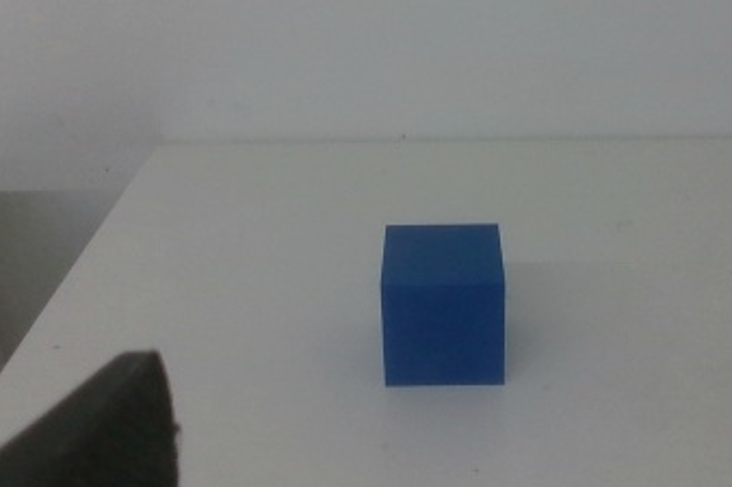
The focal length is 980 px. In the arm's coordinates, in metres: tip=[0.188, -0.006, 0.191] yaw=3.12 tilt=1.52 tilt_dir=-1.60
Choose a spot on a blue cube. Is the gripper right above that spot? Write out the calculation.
Blue cube: pixel (440, 258)
Where the gripper would land: below the image
Offset right in the image ≈ -0.004 m
Offset up in the image ≈ 0.267 m
Image right, in the arm's axes = (cos(yaw), sin(yaw)) = (cos(3.12), sin(3.12)) = (-1.000, 0.022)
Image up, in the arm's axes = (-sin(yaw), cos(yaw)) = (-0.022, -1.000)
Move = offset right · image right + offset up · image up = -0.004 · (-1.000, 0.022) + 0.267 · (-0.022, -1.000) = (-0.002, -0.267) m
Goal = tip + move = (0.188, -0.006) + (-0.002, -0.267) = (0.186, -0.273) m
Length of the move = √((-0.002)² + (-0.267)²) = 0.267 m
Lined up (within 0.02 m)? 0.267 ≥ 0.02, so no
